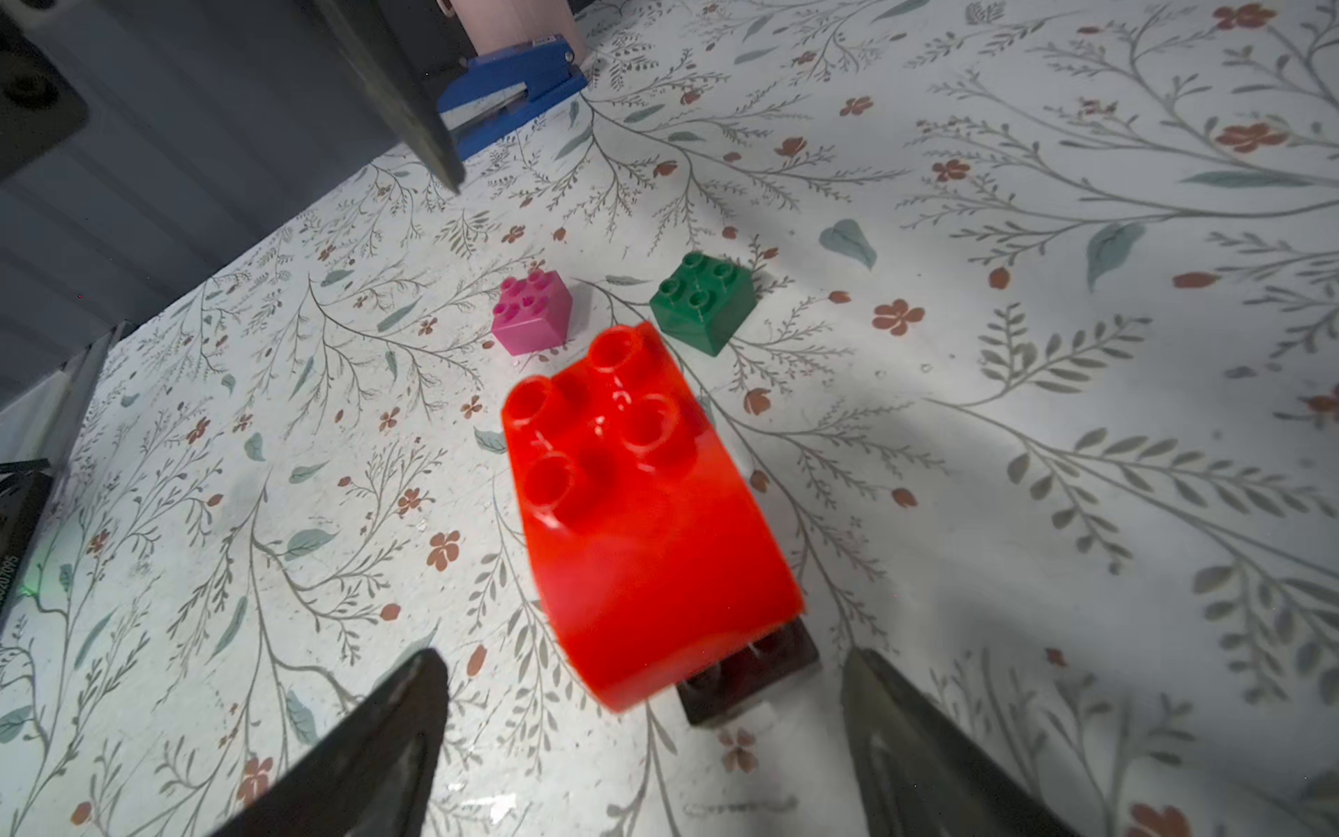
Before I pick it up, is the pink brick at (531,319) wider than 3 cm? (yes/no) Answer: yes
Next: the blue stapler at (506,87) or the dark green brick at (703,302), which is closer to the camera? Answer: the dark green brick
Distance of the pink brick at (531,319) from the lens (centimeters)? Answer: 22.5 cm
